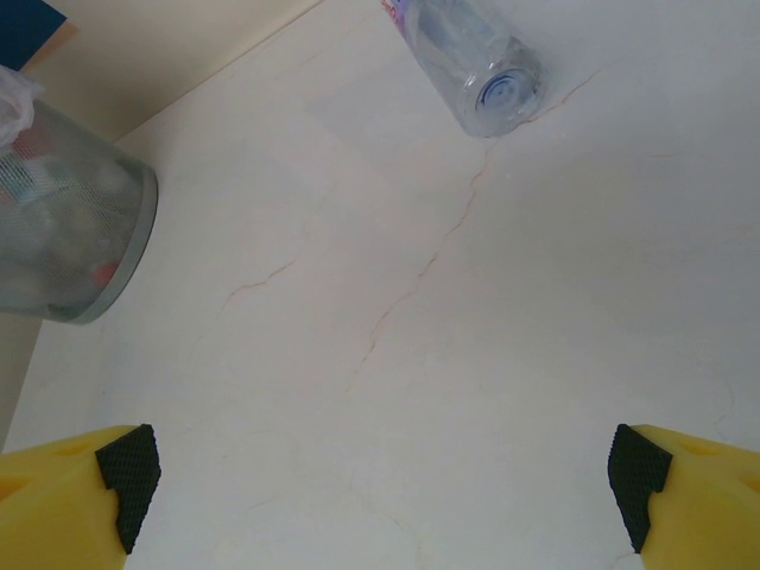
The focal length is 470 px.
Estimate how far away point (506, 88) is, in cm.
25.1
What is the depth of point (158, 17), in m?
0.513
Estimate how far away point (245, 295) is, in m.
0.375
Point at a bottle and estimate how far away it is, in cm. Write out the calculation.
Position in the image: (487, 76)
Edges: (430, 77), (507, 24)
Size in pixels = √((507 − 430)² + (77 − 24)²) = 93 px
Real size ≈ 5.0 cm
Depth = focal length × real size ÷ size in pixels = 470 × 5.0 ÷ 93 = 25.3 cm
